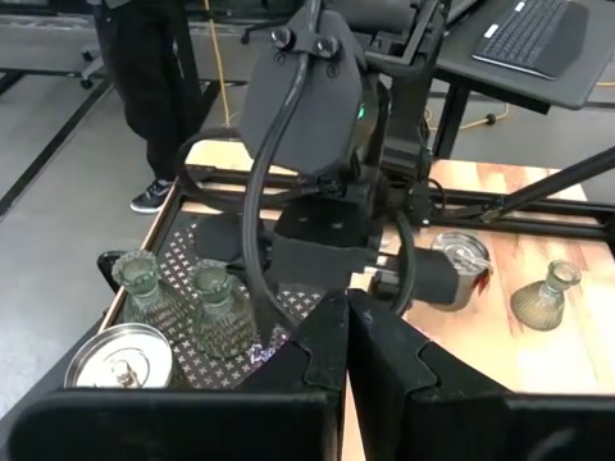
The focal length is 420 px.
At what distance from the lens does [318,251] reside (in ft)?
0.769

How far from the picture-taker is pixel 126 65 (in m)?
1.431

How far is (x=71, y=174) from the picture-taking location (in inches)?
79.03

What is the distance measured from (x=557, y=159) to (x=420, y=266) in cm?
223.0

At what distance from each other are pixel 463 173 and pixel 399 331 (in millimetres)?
763

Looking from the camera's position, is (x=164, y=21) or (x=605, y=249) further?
(x=164, y=21)

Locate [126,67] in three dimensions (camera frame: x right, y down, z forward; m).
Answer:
(-0.630, -0.568, 1.435)

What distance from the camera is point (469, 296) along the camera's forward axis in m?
0.565

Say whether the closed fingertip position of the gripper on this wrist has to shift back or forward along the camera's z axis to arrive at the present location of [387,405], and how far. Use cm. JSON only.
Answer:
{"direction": "back", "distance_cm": 4.1}

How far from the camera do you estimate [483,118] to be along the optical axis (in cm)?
234.5

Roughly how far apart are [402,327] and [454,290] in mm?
209

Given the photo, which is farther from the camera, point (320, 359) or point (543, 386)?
point (543, 386)

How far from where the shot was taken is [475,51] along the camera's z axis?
94.3 centimetres

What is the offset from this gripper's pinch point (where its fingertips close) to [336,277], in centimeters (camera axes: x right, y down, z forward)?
(0.7, 0.7, 13.2)

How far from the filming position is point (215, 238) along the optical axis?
0.293 m

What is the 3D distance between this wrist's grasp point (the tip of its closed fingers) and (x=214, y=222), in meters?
0.204

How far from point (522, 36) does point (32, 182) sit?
2091 millimetres

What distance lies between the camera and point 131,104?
1542mm

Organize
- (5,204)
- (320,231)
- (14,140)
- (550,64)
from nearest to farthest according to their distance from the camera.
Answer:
(320,231) < (550,64) < (5,204) < (14,140)

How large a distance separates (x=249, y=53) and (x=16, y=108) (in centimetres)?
146.5

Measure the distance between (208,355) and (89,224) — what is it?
5.373ft

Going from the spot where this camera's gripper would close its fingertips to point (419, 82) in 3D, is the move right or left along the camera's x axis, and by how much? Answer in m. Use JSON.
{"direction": "right", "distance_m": 0.136}

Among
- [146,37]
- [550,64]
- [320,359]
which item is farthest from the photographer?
[146,37]

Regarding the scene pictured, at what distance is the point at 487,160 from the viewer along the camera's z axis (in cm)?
209.4

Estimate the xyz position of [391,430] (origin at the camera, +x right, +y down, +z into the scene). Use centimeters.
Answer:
(1.4, 3.2, 6.6)

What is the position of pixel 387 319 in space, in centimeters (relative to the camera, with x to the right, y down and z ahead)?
(1.6, 1.8, 8.5)

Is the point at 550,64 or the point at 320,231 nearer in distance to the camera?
the point at 320,231
